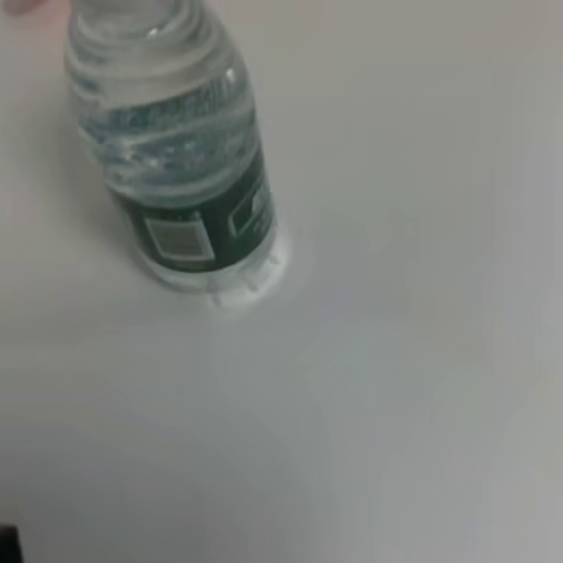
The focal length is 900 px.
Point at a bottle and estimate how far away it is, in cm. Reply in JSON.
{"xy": [158, 78], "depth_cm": 26.8}
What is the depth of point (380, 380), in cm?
37.8
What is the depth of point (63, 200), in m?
0.41
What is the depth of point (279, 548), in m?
0.35
